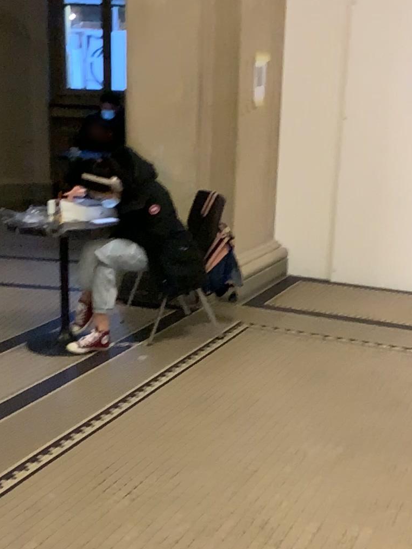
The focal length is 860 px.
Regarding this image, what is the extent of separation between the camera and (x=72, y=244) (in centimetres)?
465

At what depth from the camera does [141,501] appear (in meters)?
3.09

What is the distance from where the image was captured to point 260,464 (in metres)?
3.41

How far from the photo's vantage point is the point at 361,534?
291cm

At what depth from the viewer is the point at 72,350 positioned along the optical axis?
452 cm

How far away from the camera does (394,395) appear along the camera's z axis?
13.7ft

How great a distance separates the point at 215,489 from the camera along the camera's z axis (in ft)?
10.5

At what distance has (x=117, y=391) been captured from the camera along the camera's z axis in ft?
13.4

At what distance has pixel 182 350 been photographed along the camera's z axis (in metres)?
4.67
